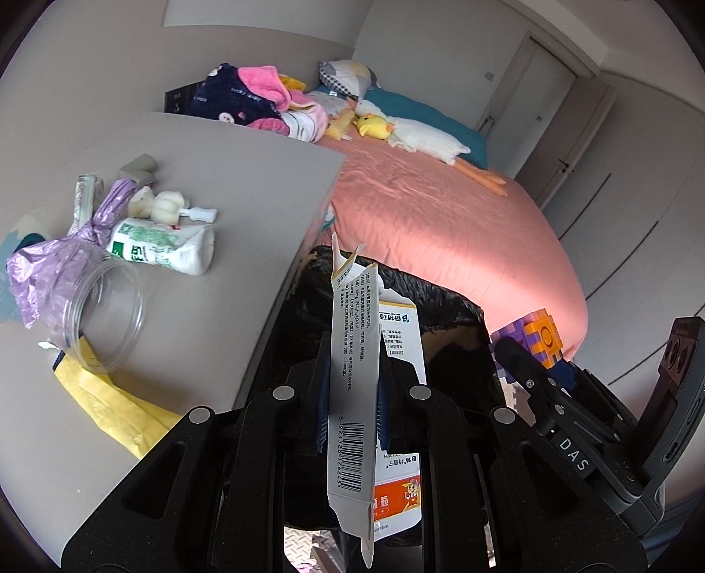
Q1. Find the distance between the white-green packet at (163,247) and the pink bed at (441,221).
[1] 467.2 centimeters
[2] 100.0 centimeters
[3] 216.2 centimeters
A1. 2

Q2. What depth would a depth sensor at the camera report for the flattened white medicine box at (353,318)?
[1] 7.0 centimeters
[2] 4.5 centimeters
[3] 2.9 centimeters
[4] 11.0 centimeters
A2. 4

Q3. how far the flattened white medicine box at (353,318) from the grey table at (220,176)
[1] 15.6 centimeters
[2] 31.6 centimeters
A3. 2

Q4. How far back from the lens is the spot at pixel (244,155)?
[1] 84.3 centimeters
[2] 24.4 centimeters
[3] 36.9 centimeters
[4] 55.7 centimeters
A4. 3

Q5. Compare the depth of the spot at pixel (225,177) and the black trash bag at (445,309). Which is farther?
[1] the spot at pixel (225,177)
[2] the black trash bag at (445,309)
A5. 2

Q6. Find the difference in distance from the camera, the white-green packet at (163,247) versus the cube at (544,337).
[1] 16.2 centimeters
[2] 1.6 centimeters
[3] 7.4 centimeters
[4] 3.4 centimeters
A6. 4

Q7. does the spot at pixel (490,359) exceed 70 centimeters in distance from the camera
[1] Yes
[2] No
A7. 2

